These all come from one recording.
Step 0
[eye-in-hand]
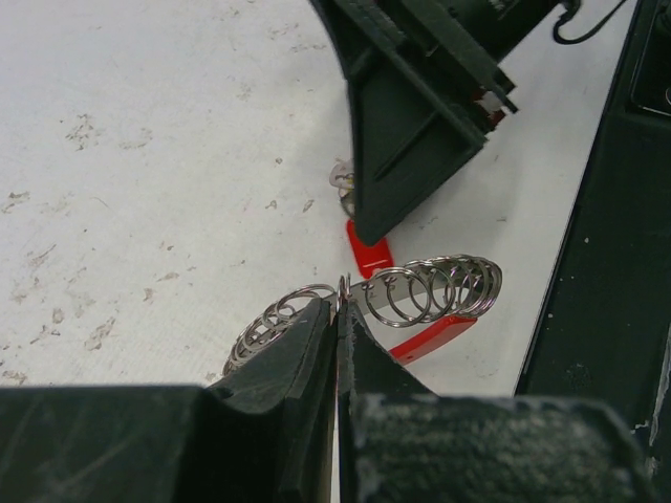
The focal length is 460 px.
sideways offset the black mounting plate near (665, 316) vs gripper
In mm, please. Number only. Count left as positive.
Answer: -180
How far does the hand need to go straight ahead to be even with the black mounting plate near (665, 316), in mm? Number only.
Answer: 54
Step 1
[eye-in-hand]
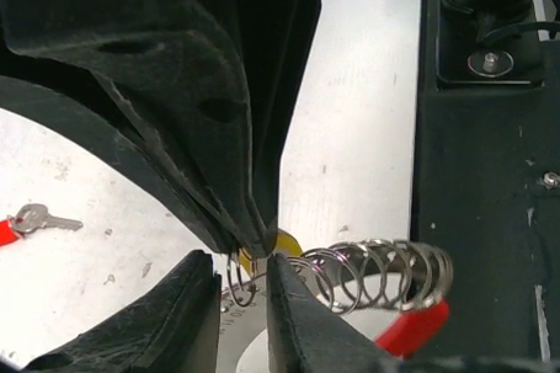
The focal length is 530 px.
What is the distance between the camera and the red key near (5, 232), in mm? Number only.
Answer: 373
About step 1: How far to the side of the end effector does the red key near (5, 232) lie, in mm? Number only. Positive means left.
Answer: 173
